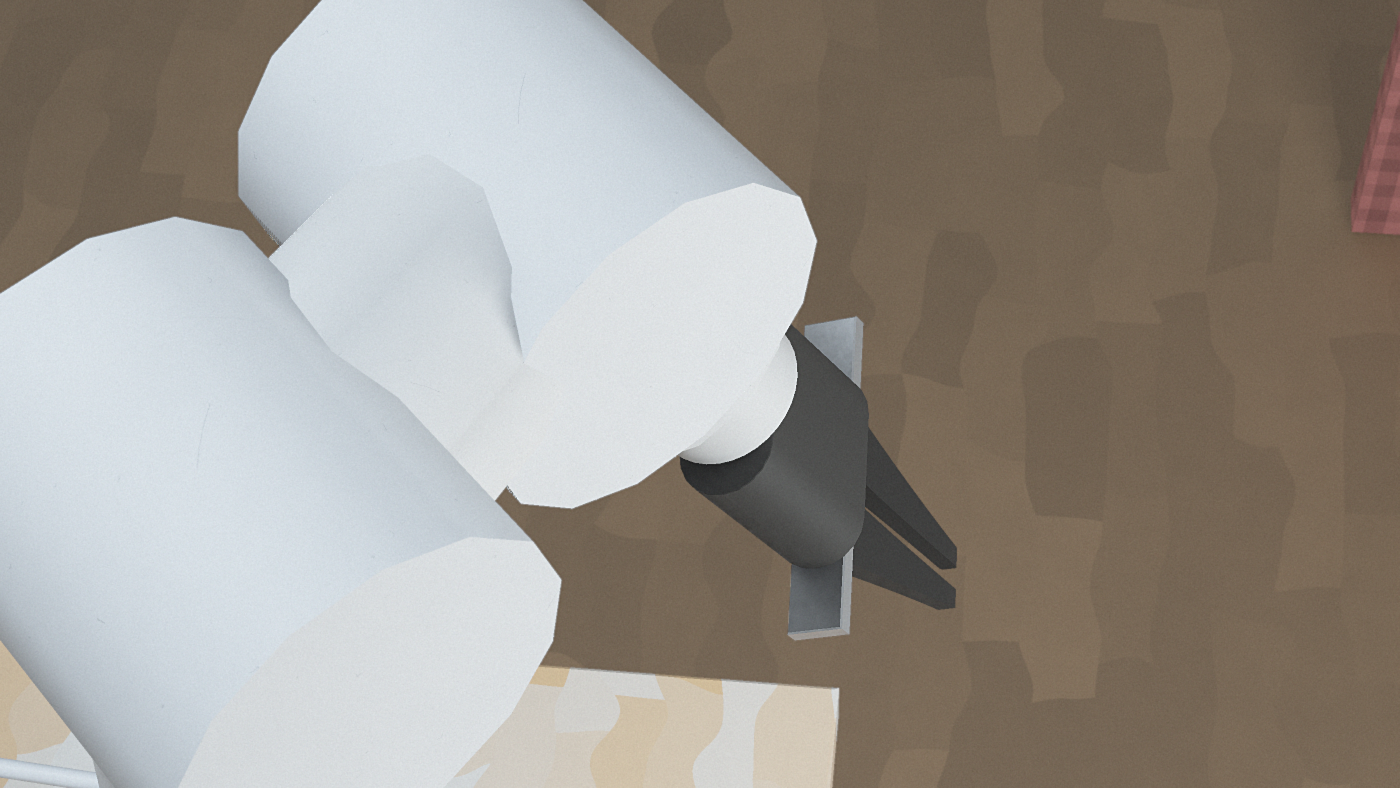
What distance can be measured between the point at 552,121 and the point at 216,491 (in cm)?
13.7

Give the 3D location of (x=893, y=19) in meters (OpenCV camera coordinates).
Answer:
(0.178, -0.344, 2.464)

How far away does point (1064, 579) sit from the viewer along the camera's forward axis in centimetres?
212.8

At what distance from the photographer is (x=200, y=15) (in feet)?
8.206

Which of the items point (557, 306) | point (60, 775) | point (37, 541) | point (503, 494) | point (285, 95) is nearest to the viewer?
point (37, 541)

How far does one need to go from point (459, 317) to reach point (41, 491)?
0.102 metres

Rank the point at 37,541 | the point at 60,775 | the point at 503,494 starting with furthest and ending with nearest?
the point at 503,494 → the point at 60,775 → the point at 37,541

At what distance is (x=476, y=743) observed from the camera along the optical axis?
1.974 ft

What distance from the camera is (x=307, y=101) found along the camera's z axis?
647mm

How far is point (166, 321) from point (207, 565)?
0.198 ft

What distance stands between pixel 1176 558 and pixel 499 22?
1.565 metres

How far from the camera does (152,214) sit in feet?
7.779

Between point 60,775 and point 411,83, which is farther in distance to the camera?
point 60,775

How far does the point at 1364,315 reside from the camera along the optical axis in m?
2.258

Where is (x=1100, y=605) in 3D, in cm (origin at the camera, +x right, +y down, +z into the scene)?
(31.5, 16.7, 211.3)

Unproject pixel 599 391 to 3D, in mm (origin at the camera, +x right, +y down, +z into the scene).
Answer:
(-24, -1, 641)

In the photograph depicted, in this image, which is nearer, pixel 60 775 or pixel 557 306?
pixel 557 306

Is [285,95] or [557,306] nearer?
[557,306]

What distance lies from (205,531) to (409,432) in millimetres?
54

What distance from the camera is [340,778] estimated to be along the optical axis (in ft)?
1.868

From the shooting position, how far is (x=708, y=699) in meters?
1.211

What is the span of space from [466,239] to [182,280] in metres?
0.070

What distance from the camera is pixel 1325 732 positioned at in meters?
2.044
